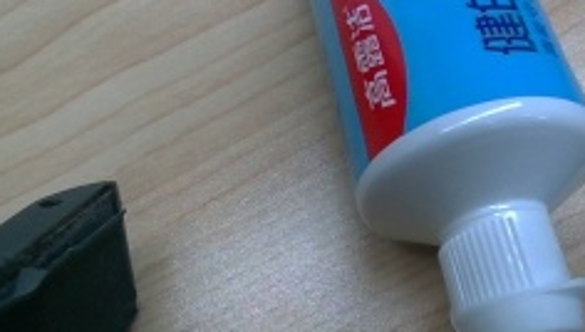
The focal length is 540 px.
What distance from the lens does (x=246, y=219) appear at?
0.338 feet

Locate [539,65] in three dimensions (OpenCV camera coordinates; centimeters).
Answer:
(3.3, -1.4, 7.0)

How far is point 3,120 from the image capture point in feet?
0.391

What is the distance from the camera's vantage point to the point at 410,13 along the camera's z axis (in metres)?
0.078

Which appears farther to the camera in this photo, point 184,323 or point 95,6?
point 95,6

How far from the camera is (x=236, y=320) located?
9.4 centimetres

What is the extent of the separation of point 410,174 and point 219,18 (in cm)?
7.2

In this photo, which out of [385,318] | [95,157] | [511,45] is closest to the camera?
[511,45]

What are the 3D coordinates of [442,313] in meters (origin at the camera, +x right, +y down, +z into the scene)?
(0.027, 0.026, 0.091)

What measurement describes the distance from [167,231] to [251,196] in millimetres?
17

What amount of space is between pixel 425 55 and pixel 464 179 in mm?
18

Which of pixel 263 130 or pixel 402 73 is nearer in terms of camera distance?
pixel 402 73

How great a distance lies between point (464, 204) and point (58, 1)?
0.107 meters

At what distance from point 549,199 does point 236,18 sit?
0.266ft

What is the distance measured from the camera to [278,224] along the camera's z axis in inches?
4.02

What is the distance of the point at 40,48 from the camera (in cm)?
12.7

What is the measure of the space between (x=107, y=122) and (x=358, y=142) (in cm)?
6.0

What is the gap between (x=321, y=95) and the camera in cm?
11.4

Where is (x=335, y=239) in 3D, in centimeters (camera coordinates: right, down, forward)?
(0.8, 1.4, 9.9)

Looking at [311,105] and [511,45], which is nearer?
[511,45]

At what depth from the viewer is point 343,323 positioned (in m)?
0.092

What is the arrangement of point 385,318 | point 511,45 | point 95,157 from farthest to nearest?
point 95,157
point 385,318
point 511,45

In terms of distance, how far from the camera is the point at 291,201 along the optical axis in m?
0.104
